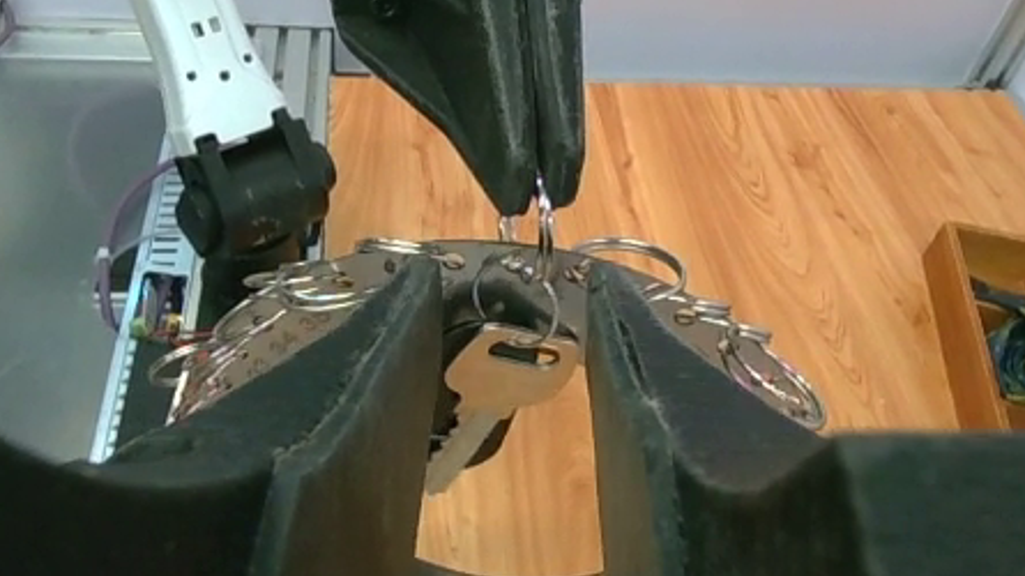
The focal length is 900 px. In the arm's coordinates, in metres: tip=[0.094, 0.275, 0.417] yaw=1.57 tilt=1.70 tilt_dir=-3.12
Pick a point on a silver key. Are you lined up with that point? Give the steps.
Silver key: pixel (507, 367)
Spot straight below the gripper: (498, 341)
Gap right in the picture ~ 0.003 m
Gap up in the picture ~ -0.001 m
Picture right, in the arm's axes = (cos(yaw), sin(yaw)) = (cos(1.57), sin(1.57)) = (0.001, 1.000)
Picture up, in the arm's axes = (-sin(yaw), cos(yaw)) = (-1.000, 0.001)
Move = gap right * picture right + gap up * picture up = 0.003 * (0.001, 1.000) + (-0.001) * (-1.000, 0.001) = (0.001, 0.003) m
Goal = tip + move = (0.094, 0.275) + (0.001, 0.003) = (0.095, 0.278) m
Length of the move = sqrt(0.001**2 + 0.003**2) = 0.003 m
Lined up (within 0.02 m)? 0.003 < 0.02, so yes
